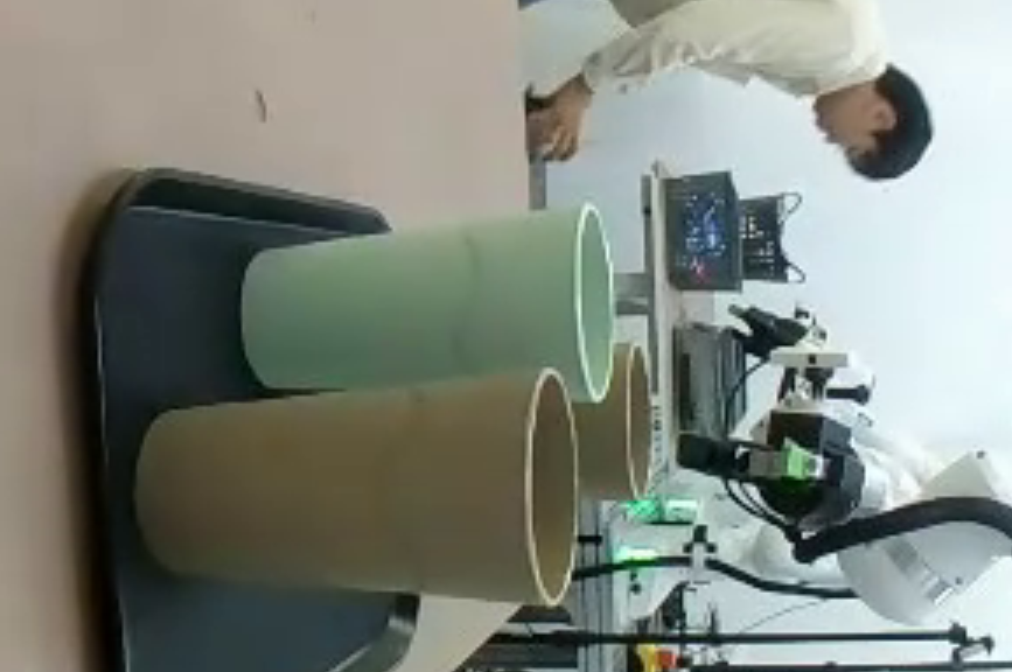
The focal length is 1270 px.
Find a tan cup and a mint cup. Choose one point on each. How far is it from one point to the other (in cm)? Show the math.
Tan cup: pixel (435, 484), depth ≈ 43.1 cm
Mint cup: pixel (481, 299), depth ≈ 52.0 cm
Gap in the image plane ≈ 7.6 cm
Depth gap = 52.0 - 43.1 = 8.9 cm
Total distance = √(gap in the image plane² + depth gap²) = √(7.6² + 8.9²) = 11.7 cm
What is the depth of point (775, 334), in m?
2.645
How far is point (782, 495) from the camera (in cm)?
97.2
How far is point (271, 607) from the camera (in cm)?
58.9
